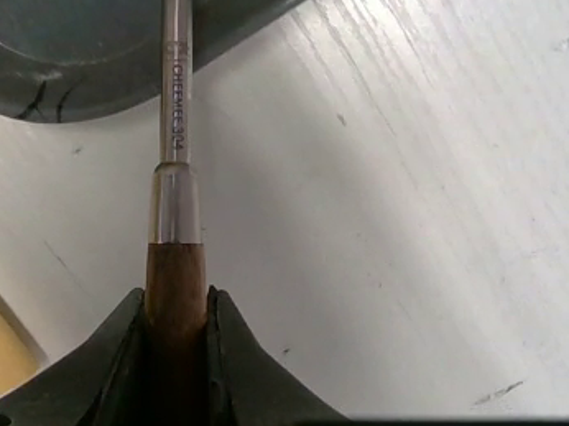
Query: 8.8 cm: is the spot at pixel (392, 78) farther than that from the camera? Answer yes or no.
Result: yes
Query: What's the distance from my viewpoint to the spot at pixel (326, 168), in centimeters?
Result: ~17.1 cm
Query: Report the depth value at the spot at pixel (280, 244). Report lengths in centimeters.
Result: ~17.7 cm
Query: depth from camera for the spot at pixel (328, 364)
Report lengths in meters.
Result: ~0.191 m
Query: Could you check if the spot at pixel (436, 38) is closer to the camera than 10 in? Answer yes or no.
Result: yes
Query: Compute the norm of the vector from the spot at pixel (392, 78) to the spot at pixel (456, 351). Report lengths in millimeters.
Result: ~82 mm
